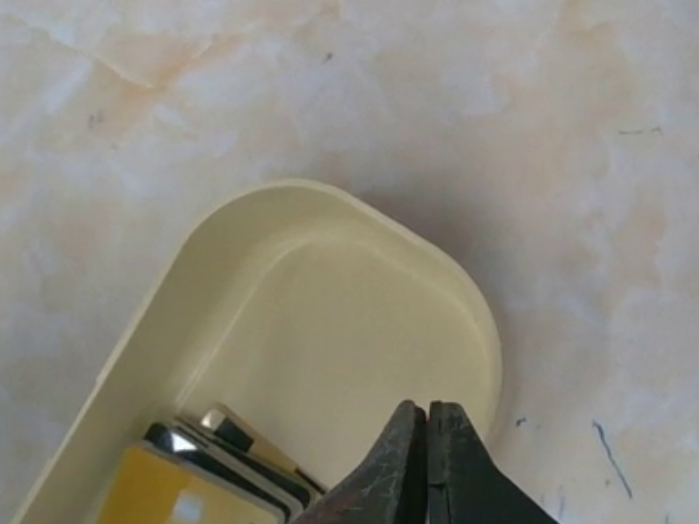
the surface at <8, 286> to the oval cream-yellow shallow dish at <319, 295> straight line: 11.6 cm
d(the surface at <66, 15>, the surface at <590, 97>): 19.0 cm
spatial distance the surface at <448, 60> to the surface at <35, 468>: 19.6 cm
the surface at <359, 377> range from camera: 25.1 cm
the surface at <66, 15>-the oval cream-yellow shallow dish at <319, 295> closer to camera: the oval cream-yellow shallow dish at <319, 295>
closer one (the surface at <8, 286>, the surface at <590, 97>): the surface at <590, 97>
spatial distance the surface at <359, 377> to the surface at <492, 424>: 4.5 cm
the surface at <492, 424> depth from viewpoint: 23.6 cm
